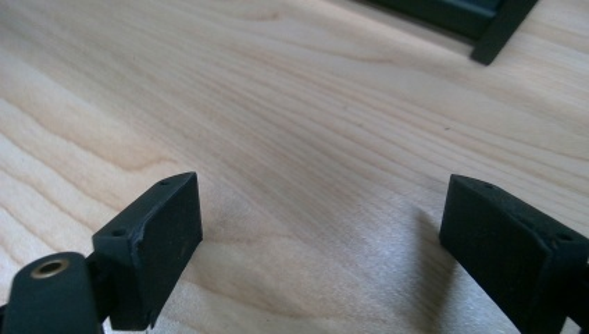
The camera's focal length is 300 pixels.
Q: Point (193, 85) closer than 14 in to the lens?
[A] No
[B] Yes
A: B
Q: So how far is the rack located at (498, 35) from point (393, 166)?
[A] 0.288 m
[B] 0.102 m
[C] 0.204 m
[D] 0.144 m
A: B
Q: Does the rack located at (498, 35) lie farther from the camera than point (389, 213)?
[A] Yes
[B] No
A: A
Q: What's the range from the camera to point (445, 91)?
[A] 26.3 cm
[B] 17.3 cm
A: B
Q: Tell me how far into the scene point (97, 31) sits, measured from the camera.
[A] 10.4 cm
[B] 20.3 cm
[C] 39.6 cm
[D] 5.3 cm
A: B
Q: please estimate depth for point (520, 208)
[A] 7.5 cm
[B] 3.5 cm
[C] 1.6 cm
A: A
